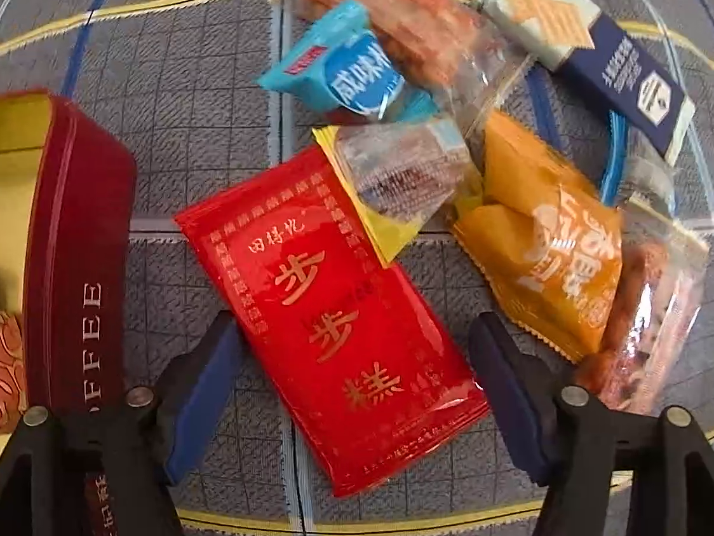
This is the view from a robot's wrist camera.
Can you see a red packet? Answer in JSON.

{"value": true}

